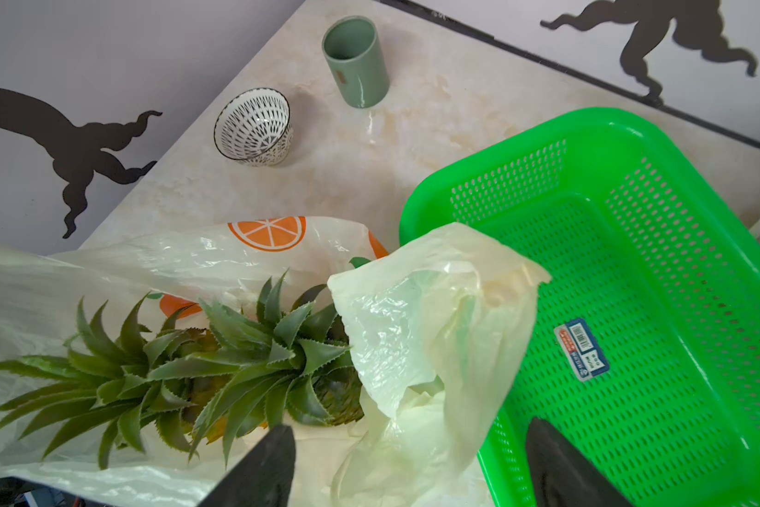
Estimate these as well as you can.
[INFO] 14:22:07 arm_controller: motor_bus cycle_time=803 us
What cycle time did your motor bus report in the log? The log reports a motor bus cycle time of 803 us.
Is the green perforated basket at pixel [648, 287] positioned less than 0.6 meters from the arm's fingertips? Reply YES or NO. YES
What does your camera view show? Pineapples with spiky green leaves lie in a plastic bag on a light tabletop, beside a bright green perforated basket, a small white basket and a green cup.
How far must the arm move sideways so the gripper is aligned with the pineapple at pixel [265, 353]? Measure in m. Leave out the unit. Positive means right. -0.09
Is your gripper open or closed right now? It's open.
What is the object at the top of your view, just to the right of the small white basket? It's a muted green cup.
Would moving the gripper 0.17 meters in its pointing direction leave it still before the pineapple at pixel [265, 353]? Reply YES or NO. NO
